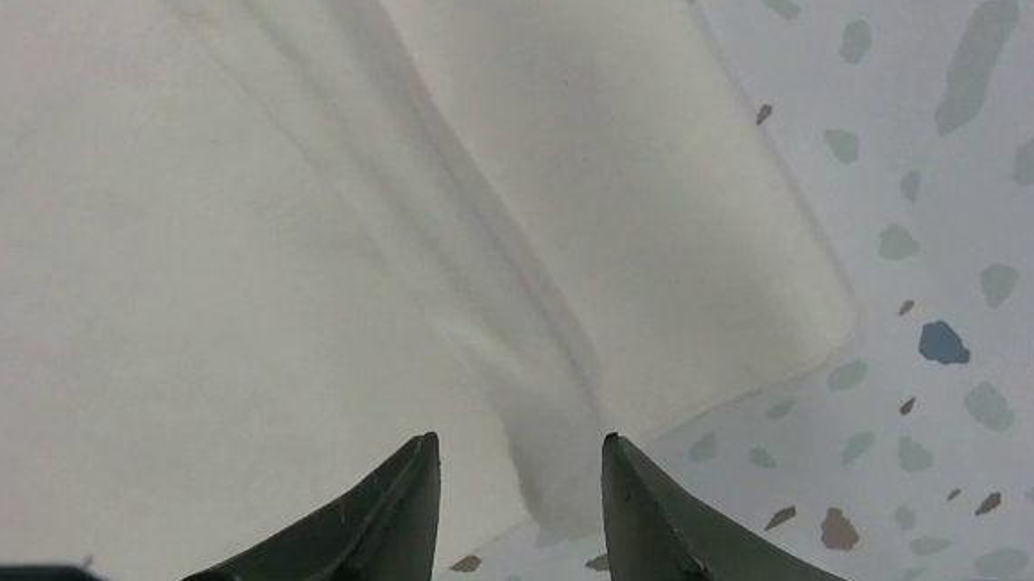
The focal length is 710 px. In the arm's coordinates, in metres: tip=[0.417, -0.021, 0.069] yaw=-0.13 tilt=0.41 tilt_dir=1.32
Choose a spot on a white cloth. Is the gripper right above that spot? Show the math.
White cloth: at (305, 194)
Spot straight below the gripper: (509, 334)
Gap right in the image ≈ -0.053 m
Gap up in the image ≈ 0.041 m
Image right, in the arm's axes = (cos(yaw), sin(yaw)) = (cos(-0.13), sin(-0.13)) = (0.992, -0.130)
Image up, in the arm's axes = (-sin(yaw), cos(yaw)) = (0.130, 0.992)
Move = gap right × image right + gap up × image up = -0.053 × (0.992, -0.130) + 0.041 × (0.130, 0.992) = (-0.047, 0.048) m
Target = tip + move = (0.417, -0.021) + (-0.047, 0.048) = (0.370, 0.027) m
Distance to move = √((-0.047)² + 0.048²) = 0.067 m
Lined up (within 0.02 m)? 0.067 ≥ 0.02, so no
